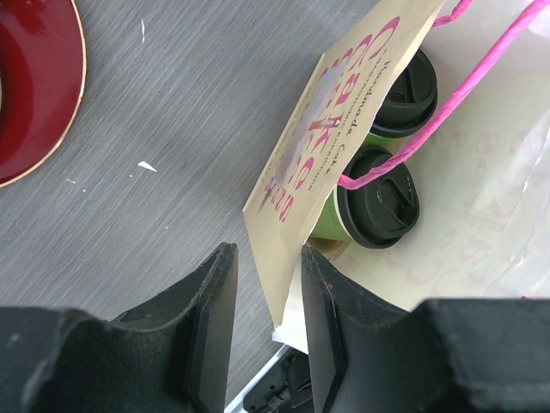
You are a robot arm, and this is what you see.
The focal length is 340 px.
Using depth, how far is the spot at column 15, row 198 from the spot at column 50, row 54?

164 millimeters

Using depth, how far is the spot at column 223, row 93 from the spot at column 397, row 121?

209 millimeters

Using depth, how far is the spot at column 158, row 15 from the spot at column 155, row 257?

275 millimeters

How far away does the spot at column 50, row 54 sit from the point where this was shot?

354 millimeters

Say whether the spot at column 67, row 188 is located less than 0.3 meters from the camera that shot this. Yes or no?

no

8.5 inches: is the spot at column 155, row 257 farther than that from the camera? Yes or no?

yes

